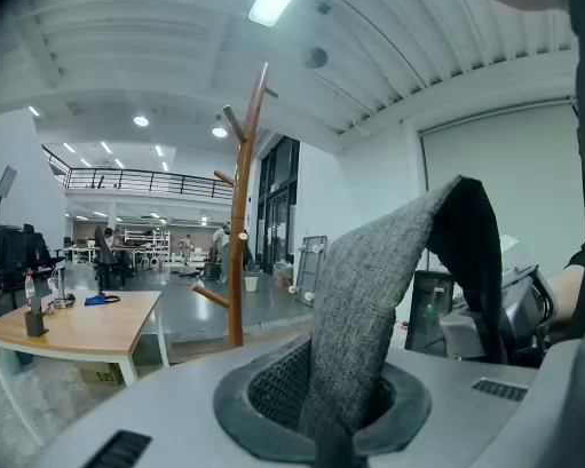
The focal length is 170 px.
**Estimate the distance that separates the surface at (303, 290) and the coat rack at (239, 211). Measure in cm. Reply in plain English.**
Best guess: 261 centimetres.

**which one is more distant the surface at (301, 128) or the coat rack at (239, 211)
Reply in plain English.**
Looks like the surface at (301, 128).

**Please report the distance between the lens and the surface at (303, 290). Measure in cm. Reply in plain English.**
Maybe 280 centimetres.

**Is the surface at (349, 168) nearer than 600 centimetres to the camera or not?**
Yes

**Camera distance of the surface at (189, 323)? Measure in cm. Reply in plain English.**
That's 178 centimetres.

